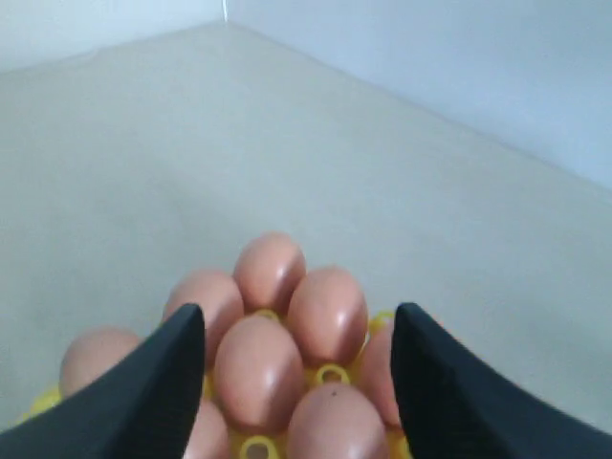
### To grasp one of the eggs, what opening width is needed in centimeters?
4.0 centimeters

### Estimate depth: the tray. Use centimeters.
22.6 centimeters

